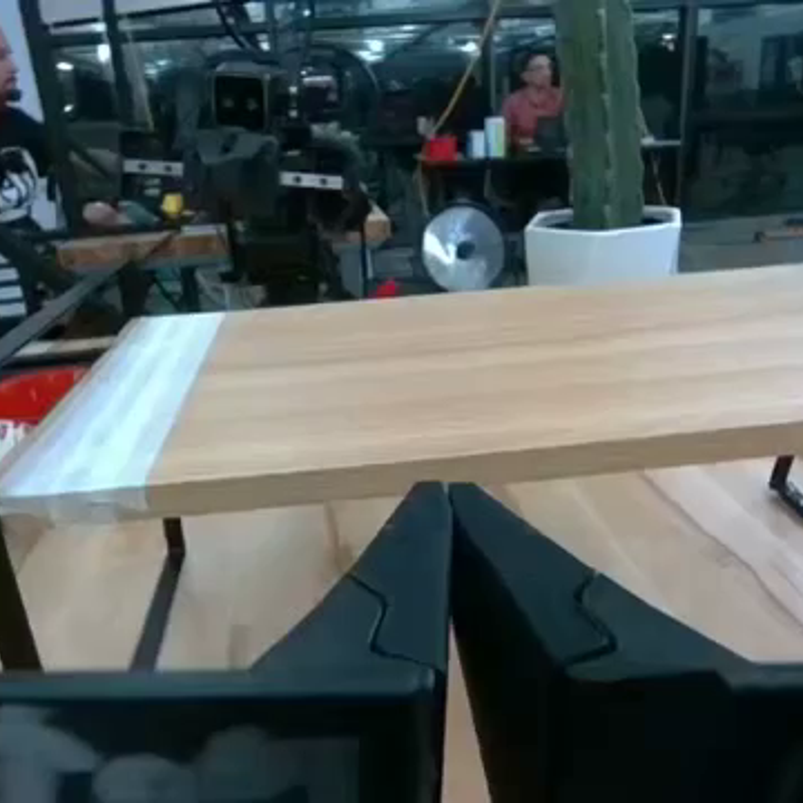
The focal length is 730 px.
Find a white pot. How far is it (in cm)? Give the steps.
Location: (576, 257)
Opposite edges: (527, 249), (679, 242)
Size in the image = √((679 - 527)² + (249 - 242)²) = 152 px
Real size ≈ 12.6 cm
Depth = focal length × real size / size in the image = 730 × 12.6 / 152 = 60.5 cm
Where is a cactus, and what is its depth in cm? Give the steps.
Location: (601, 90)
Opposite edges: (566, 116), (639, 110)
Size in the image = √((639 - 566)² + (116 - 110)²) = 73 px
Real size ≈ 6.1 cm
Depth = focal length × real size / size in the image = 730 × 6.1 / 73 = 61.0 cm
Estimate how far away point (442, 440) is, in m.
0.22
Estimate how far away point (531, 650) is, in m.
0.07
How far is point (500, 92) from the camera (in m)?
3.82
